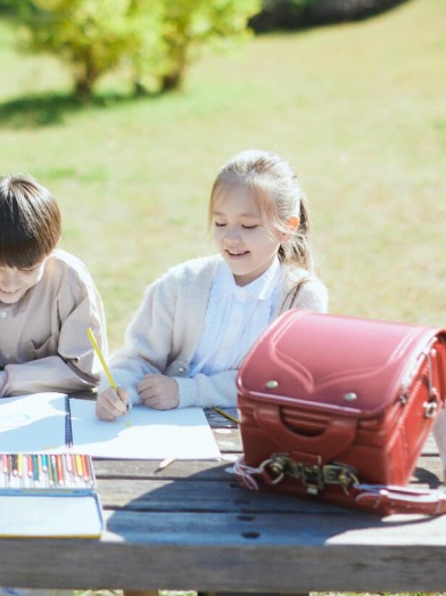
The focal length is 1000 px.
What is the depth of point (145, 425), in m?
2.354
